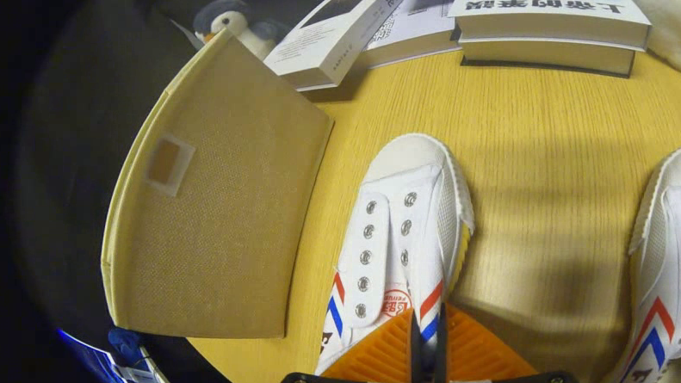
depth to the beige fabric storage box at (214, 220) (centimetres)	20
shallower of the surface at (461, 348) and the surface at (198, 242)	surface at (461, 348)
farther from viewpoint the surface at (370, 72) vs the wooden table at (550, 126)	surface at (370, 72)
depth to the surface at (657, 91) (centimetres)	11
